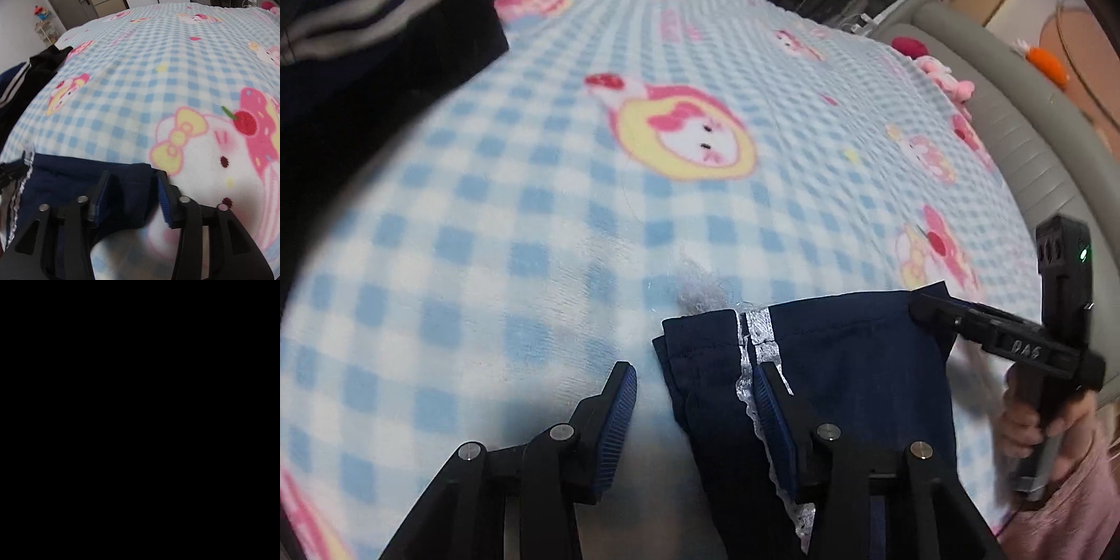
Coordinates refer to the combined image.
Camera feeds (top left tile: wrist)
* **proximity winner the spot at column 135, row 53 vs the spot at column 48, row 198:** The spot at column 48, row 198
* **the spot at column 199, row 50 distance from viewpoint:** 0.193 meters
* **the spot at column 48, row 198 distance from the spot at column 109, row 167:** 0.092 meters
* **depth offset the spot at column 225, row 123 relative to the spot at column 220, row 231:** 0.070 meters
* **distance from camera to the spot at column 109, row 167:** 0.121 meters
* **Euclidean the spot at column 225, row 123–the spot at column 220, row 231:** 0.107 meters
* **the spot at column 47, row 188 observed depth:** 0.124 meters
* **distance between the spot at column 199, row 50 and the spot at column 135, row 53:** 0.134 meters
